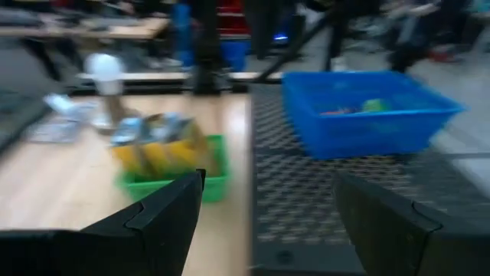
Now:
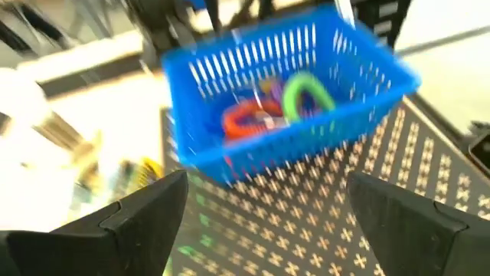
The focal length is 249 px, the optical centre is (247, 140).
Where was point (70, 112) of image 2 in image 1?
hidden
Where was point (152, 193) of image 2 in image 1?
on the gripper
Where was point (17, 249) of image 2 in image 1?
on the gripper
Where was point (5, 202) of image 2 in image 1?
[55, 146]
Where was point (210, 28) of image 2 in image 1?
[243, 80]
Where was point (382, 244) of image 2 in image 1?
on the gripper
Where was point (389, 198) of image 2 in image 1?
on the gripper
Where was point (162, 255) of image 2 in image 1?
on the gripper
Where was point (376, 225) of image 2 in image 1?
on the gripper
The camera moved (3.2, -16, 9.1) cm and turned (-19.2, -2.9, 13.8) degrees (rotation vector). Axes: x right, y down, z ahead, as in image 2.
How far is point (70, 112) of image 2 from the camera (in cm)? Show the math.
In image 1: hidden, so can't triangulate
Depth ~ 49.7 cm
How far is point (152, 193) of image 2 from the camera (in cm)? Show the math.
In image 1: it moves with the camera, so can't triangulate
Depth ~ 8.2 cm
